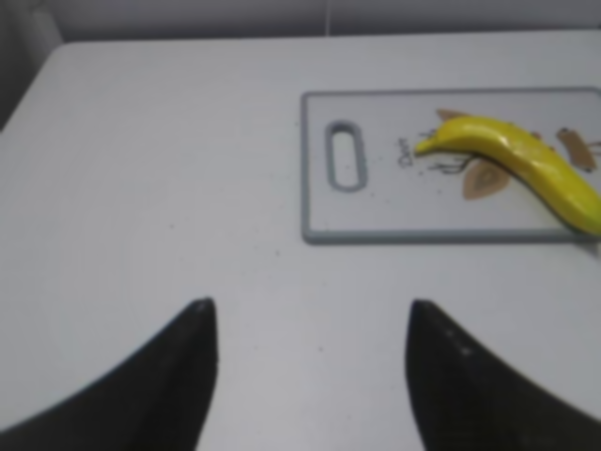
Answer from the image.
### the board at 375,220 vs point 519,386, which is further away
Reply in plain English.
The board at 375,220 is farther.

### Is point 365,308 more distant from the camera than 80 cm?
no

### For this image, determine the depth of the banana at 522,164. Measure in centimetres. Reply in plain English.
Depth: 44.9 cm.

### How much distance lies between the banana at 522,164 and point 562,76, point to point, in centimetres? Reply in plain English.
It's about 22.1 cm.

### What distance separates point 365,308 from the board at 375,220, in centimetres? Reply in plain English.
It's about 9.2 cm.

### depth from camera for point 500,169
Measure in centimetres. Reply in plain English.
47.5 cm, roughly.

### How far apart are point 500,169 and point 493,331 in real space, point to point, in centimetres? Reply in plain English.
Roughly 18.4 cm in a straight line.

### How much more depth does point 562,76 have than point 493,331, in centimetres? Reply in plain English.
My estimate is 22.6 cm.

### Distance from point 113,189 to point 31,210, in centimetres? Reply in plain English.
About 7.7 cm, straight-line.

